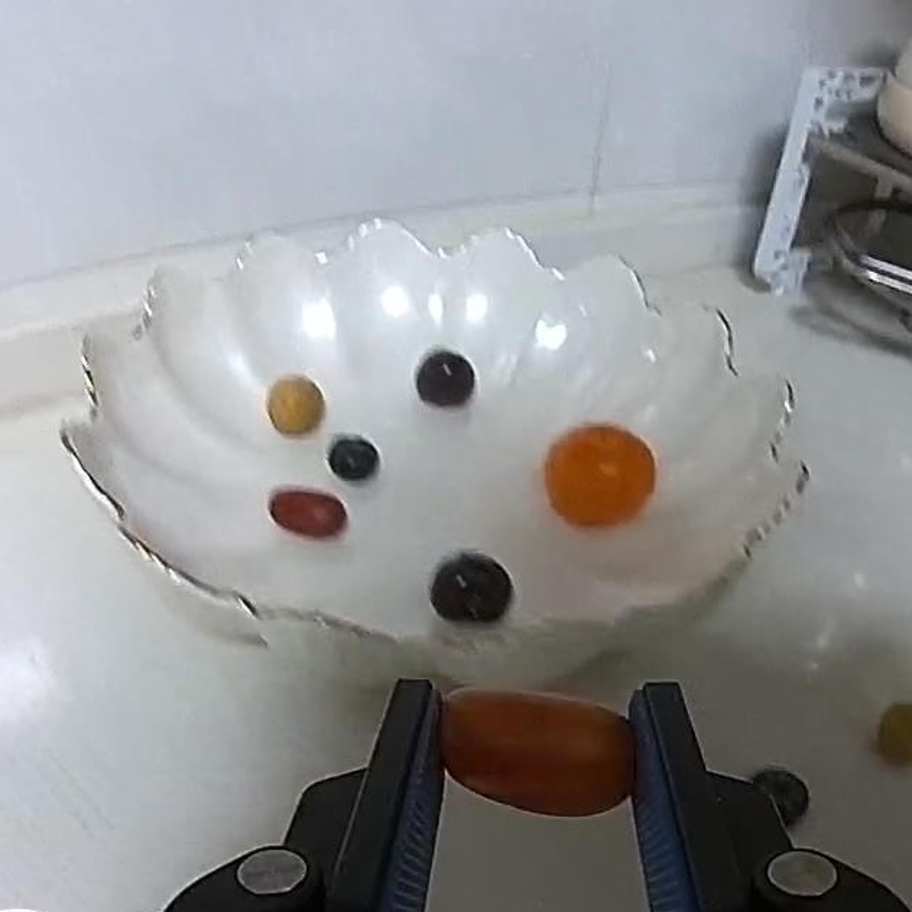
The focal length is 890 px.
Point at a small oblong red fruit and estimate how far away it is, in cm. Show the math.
Location: (548, 753)
Endpoints: (532, 812), (542, 694)
Size in the image = sqrt((542 - 532)^2 + (812 - 694)^2) = 118 px
Physical size: about 1.6 cm
Distance = focal length * physical size / size in the image = 890 * 1.6 / 118 = 12.1 cm
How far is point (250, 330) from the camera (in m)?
0.40
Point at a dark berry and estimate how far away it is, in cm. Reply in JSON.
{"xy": [469, 584], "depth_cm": 30.7}
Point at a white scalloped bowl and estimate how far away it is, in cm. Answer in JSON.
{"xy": [179, 447], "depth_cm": 35.1}
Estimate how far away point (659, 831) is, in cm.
9.3
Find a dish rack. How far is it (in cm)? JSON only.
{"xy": [846, 140], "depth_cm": 52.1}
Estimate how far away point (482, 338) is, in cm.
44.5
